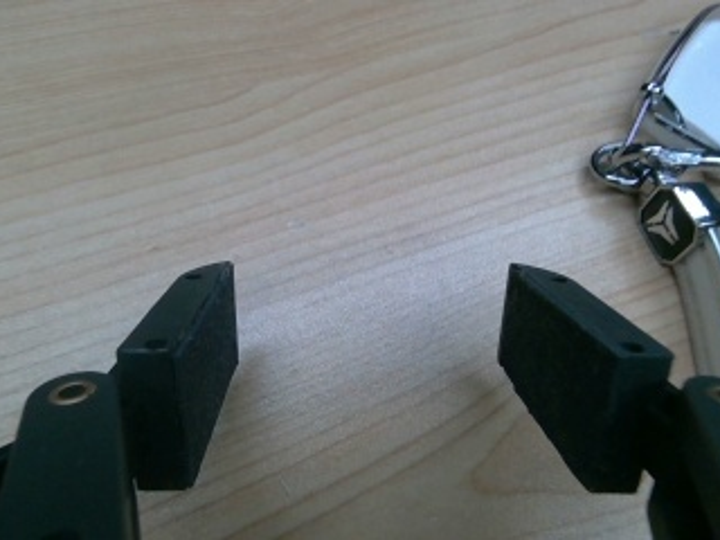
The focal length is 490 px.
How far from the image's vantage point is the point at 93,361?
0.109 m

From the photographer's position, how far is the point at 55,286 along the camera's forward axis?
4.60 inches

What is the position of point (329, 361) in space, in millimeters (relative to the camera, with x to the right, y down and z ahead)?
(-7, 21, 113)

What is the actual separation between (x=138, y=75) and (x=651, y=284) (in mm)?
166

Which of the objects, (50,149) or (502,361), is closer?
(502,361)

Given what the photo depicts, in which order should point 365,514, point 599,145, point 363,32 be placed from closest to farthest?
point 365,514, point 599,145, point 363,32

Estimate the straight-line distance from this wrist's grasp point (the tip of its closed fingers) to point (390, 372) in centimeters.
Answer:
1.9

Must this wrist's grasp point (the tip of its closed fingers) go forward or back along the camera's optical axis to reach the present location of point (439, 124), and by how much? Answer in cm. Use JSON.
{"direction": "forward", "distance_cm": 4.1}

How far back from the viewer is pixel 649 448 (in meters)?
0.068

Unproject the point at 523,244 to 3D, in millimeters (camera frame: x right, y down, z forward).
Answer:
(43, -7, 133)

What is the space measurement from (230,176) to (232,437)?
0.239 ft

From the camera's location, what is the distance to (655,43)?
7.14 inches

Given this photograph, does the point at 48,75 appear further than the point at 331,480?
Yes

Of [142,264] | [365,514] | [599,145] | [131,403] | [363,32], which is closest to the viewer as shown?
[131,403]

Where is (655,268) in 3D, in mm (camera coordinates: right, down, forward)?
(77, 0, 133)

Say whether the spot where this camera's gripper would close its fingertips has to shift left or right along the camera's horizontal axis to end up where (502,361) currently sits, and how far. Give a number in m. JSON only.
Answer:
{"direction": "right", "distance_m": 0.032}

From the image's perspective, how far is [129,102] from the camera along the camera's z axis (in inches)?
5.88

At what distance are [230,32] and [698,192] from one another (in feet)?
0.498

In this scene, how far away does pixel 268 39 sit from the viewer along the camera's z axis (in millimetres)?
169

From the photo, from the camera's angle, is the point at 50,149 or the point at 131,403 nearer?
the point at 131,403

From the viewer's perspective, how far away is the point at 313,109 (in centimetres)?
15.3

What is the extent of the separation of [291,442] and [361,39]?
13.8 cm

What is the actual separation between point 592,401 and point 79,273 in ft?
0.383

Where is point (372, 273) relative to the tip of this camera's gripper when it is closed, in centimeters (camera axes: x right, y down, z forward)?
(0.2, -0.5, 1.3)

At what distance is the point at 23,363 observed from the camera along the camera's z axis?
0.107 meters

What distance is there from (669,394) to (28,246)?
0.142 meters

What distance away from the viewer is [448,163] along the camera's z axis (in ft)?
0.479
